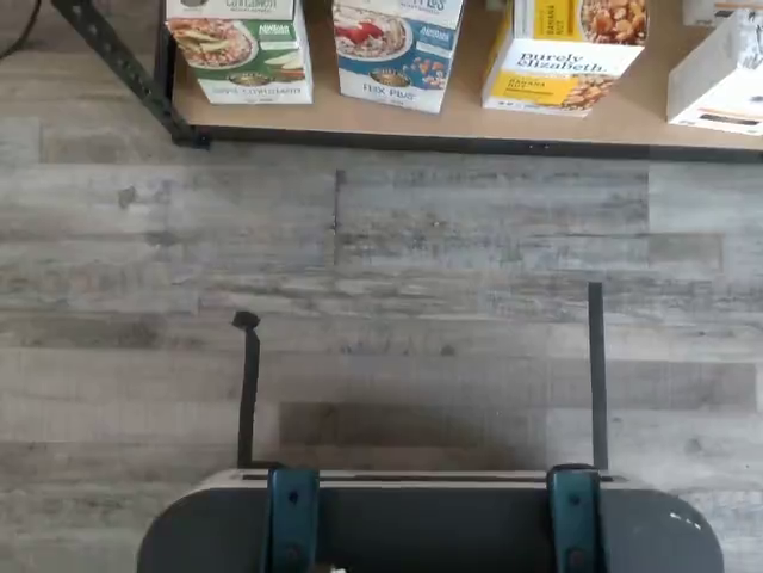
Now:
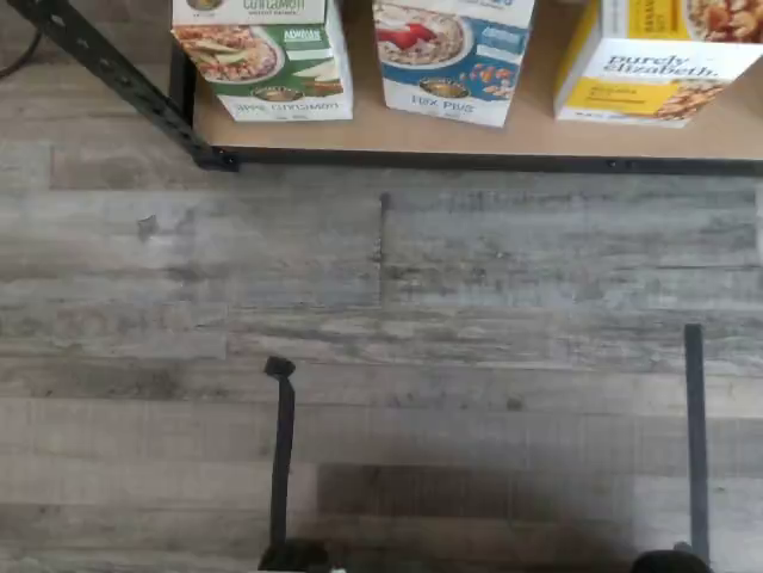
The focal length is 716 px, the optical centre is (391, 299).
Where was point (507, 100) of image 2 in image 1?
[441, 90]
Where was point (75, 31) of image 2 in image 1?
[89, 20]
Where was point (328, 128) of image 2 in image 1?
[290, 111]
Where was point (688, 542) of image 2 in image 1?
[591, 462]
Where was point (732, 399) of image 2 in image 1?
[626, 344]
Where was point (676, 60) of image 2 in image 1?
[573, 58]
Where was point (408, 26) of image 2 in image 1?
[360, 25]
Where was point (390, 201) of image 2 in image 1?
[343, 176]
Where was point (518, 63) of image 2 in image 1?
[449, 58]
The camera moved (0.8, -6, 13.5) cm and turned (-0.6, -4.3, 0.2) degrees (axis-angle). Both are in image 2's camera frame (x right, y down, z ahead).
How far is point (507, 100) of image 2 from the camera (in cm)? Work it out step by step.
In image 1: (441, 90)
Lens distortion: small
Without the rotation = (441, 90) rotated by (0.6, 4.3, -0.2) degrees = (495, 80)
Parallax in y = 80 - 100 = -20 px
Pixels from centre = 80 - 299 = -219 px
Depth = (focal length × move down - pixels from centre × move ahead) / parallax = (716 × (-6) - (-219) × 13.5) / (-20) = (-4296 - (-2956.5)) / (-20) = -1339.5 / (-20) = 67.0 cm
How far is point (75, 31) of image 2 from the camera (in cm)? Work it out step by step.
In image 1: (89, 20)
Lens distortion: small
Without the rotation = (89, 20) rotated by (0.6, 4.3, -0.2) degrees = (148, 20)
Parallax in x = 148 - 75 = 73 px
Pixels from centre = 148 - 391 = -243 px
Depth = (focal length × move right - pixels from centre × move ahead) / parallax = (716 × 0.8 - (-243) × 13.5) / 73 = (572.8 - (-3280.5)) / 73 = 3853.3 / 73 = 52.8 cm
